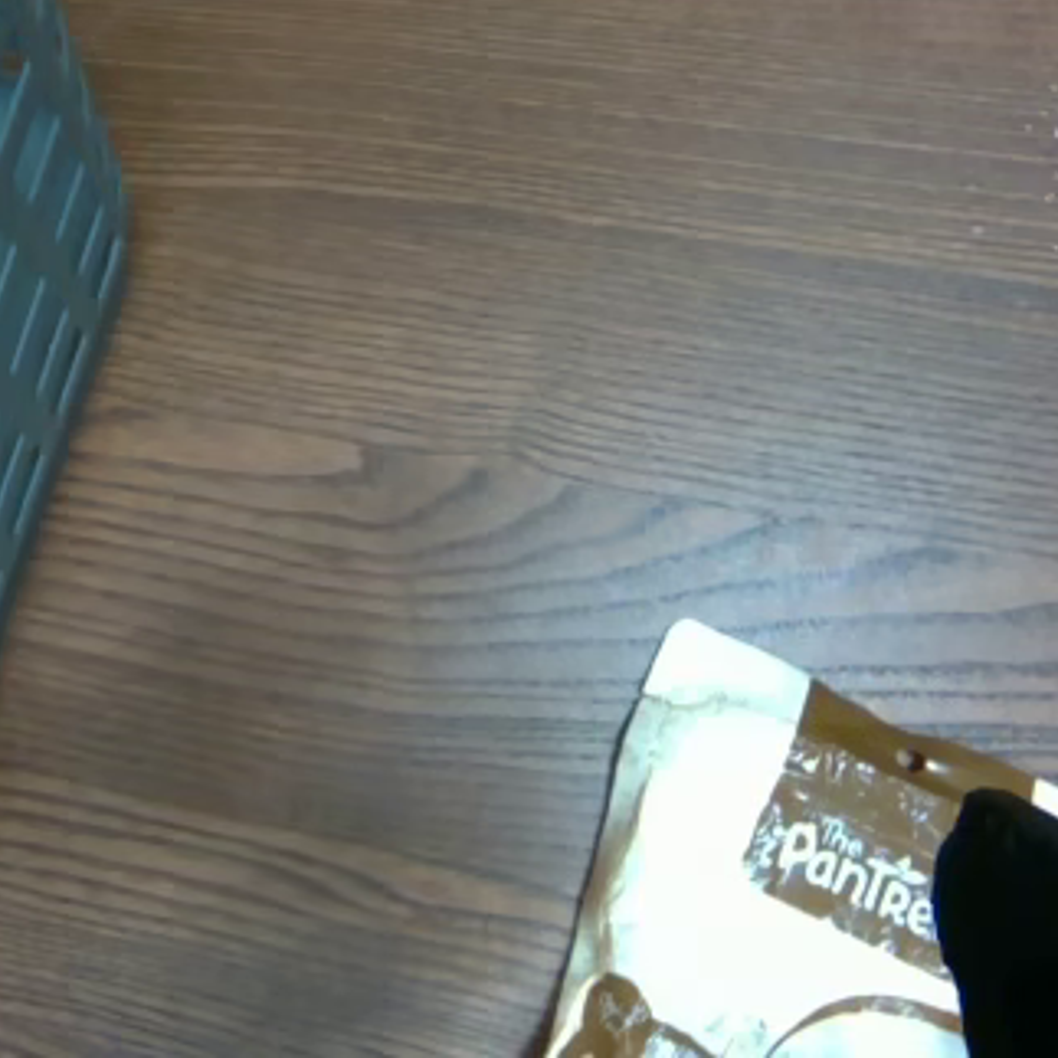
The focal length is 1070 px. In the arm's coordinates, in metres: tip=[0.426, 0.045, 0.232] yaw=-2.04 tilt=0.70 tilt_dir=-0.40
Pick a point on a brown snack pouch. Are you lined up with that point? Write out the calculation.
Brown snack pouch: at (758, 954)
Where the gripper would land, going straight down: (430, 769)
Error right in the image ~ 0.093 m
Error up in the image ~ -0.050 m
Image right, in the arm's axes = (cos(yaw), sin(yaw)) = (cos(-2.04), sin(-2.04)) = (-0.452, -0.892)
Image up, in the arm's axes = (-sin(yaw), cos(yaw)) = (0.892, -0.452)
Move = error right * image right + error up * image up = 0.093 * (-0.452, -0.892) + (-0.050) * (0.892, -0.452) = (-0.087, -0.060) m
Target = tip + move = (0.426, 0.045) + (-0.087, -0.060) = (0.339, -0.015) m
Distance to move = sqrt((-0.087)**2 + (-0.060)**2) = 0.106 m
Lined up (within 0.02 m)? 0.106 >= 0.02, so no
